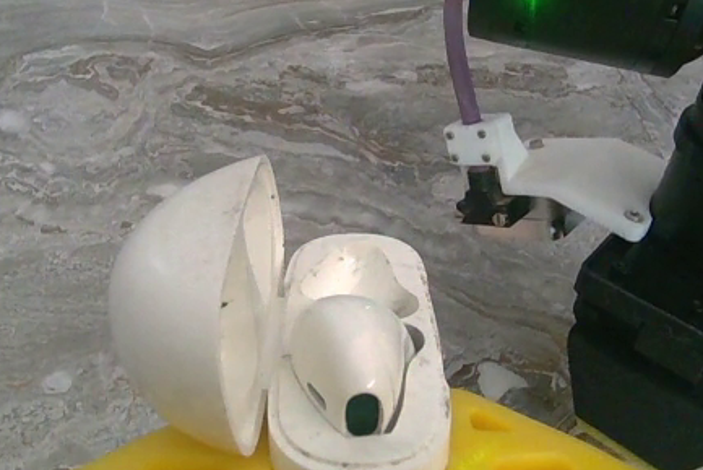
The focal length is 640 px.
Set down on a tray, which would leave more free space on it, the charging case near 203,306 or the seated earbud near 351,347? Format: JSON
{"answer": "the seated earbud"}
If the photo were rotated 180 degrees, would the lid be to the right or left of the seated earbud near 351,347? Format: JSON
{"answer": "right"}
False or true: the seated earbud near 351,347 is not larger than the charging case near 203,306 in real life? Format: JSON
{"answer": "true"}
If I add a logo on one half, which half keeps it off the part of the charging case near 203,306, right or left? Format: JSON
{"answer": "right"}
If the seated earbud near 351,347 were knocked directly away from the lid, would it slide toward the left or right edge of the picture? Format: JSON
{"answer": "right"}
